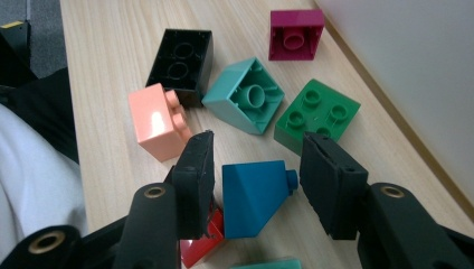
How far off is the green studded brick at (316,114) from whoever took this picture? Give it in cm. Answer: 13.2 centimeters.
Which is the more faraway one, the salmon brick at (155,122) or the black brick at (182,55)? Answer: The black brick.
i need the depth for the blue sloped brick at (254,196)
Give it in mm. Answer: 105 millimeters.
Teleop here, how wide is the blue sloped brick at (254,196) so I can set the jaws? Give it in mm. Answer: 26 millimeters.
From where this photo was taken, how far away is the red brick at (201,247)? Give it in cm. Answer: 9.8 centimeters.
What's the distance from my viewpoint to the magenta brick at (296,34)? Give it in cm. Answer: 15.1 centimeters.
